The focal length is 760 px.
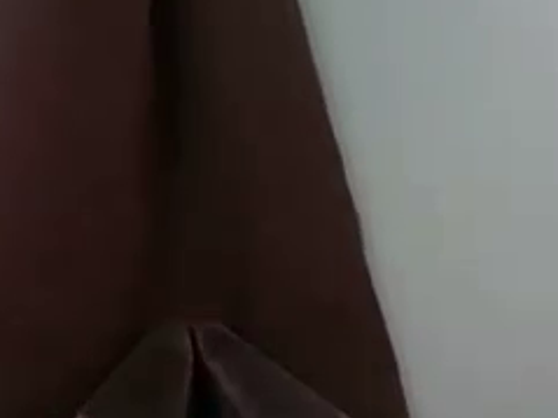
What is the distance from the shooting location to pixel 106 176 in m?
0.137

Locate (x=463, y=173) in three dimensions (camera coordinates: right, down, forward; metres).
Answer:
(0.030, -0.006, 0.138)

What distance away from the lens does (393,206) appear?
0.449ft

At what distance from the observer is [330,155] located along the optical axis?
142mm

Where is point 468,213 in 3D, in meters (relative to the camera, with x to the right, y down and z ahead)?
(0.030, 0.001, 0.135)

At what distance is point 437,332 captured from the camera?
0.126 m

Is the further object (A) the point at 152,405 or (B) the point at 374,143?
(B) the point at 374,143

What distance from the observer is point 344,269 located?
13.2 cm

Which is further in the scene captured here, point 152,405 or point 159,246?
point 159,246

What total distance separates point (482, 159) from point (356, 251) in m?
0.027

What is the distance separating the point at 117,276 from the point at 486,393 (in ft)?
0.202

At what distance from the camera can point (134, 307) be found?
13.0cm

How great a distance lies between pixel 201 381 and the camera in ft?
0.290

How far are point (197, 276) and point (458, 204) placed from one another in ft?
0.149

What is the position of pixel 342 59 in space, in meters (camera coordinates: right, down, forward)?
(0.011, -0.029, 0.152)

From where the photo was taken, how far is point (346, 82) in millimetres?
150

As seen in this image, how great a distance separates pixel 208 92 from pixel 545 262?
0.065 metres

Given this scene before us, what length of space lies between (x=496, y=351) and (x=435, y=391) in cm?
1.1

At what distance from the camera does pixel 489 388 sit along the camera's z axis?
0.121 metres
